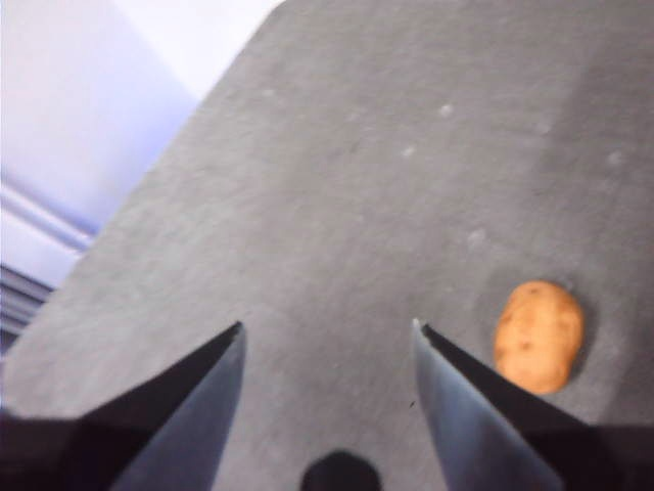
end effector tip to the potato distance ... 269 millimetres
